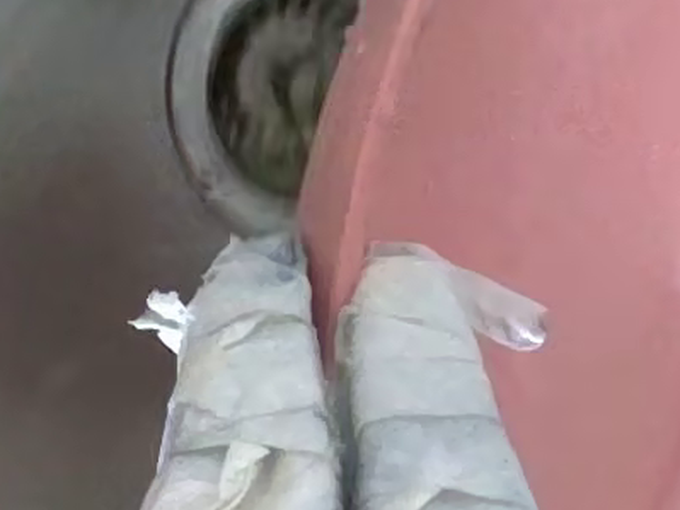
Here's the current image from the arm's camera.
I need to know which is nearer the camera, the spot at pixel <571, 314> or the spot at pixel <213, 166>. the spot at pixel <571, 314>
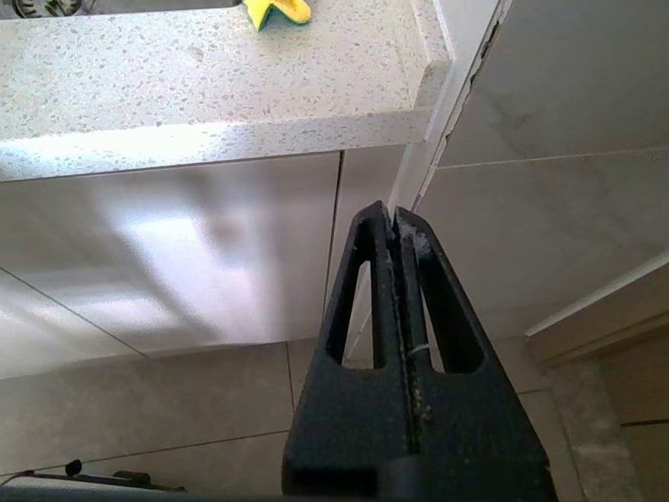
I need to know which is nearer the camera, the spot at pixel <487, 136> or the spot at pixel <577, 485>. the spot at pixel <487, 136>
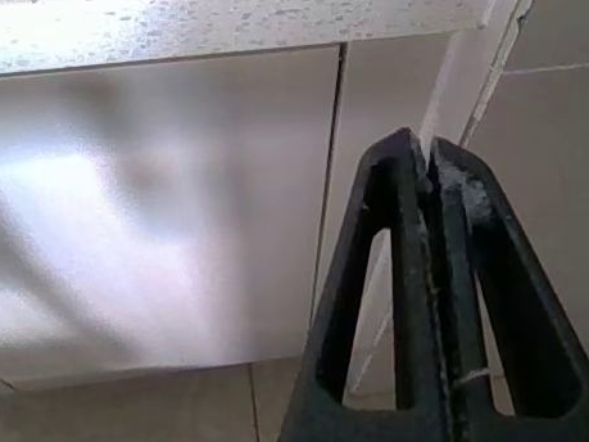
I need to know which is nearer the camera, the spot at pixel <294, 174> or the spot at pixel <87, 139>. the spot at pixel <87, 139>
